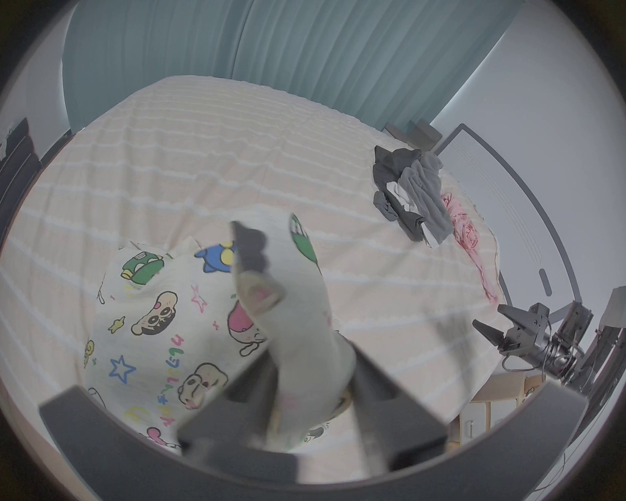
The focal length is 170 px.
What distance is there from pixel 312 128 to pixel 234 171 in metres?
0.414

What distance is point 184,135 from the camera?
299 mm

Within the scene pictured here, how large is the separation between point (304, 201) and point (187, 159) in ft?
0.841

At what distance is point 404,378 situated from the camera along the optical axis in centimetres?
21.8

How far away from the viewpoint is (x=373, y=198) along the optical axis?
43.5cm

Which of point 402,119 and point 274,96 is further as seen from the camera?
point 402,119

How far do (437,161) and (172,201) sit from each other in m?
0.736

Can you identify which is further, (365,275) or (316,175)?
(316,175)

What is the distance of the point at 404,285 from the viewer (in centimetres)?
31.8

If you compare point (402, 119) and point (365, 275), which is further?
point (402, 119)

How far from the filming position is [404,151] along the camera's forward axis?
1.705 feet

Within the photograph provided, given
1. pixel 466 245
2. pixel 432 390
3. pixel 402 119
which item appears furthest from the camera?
pixel 402 119

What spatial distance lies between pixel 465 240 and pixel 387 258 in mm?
524

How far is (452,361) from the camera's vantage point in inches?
10.72

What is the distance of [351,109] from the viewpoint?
1.106m

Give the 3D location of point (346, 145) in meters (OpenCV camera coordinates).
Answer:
(0.125, -0.394, 0.573)

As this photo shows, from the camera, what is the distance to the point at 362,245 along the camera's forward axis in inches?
12.82

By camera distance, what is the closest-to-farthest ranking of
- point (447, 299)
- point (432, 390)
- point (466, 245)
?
point (432, 390) < point (447, 299) < point (466, 245)

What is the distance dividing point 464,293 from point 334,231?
47.0 cm

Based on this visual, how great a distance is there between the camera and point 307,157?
0.419 m

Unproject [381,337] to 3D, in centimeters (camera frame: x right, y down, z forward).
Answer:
(10.9, 13.8, 24.3)

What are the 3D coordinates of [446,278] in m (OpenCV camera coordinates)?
(0.373, 0.077, 0.401)

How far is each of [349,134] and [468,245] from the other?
701mm
